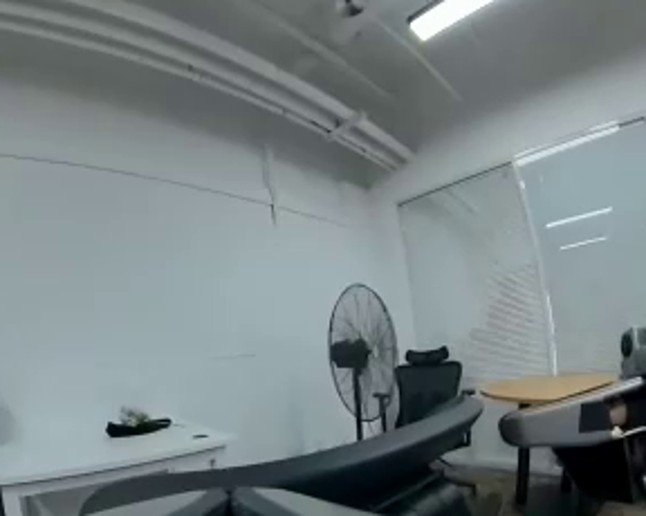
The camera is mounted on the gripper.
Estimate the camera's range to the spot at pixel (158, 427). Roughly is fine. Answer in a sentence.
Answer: In this image, the depth of the spot at pixel (158, 427) is roughly 1.3 m.
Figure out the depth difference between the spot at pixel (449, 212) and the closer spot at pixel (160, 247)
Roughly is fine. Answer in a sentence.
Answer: The front-to-back separation from the spot at pixel (160, 247) back to the spot at pixel (449, 212) is 1.5 m.
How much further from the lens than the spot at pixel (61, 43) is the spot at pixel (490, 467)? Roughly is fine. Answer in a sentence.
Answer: The distance from the camera to the spot at pixel (490, 467) minus the distance to the spot at pixel (61, 43) comes out to 0.8 m.
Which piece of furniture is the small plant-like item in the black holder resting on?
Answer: The white table.
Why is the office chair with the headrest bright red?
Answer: It is black, not red.
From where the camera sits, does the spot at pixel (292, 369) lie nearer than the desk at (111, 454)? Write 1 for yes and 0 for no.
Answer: 0
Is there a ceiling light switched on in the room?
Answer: Yes, a ceiling light is switched on.
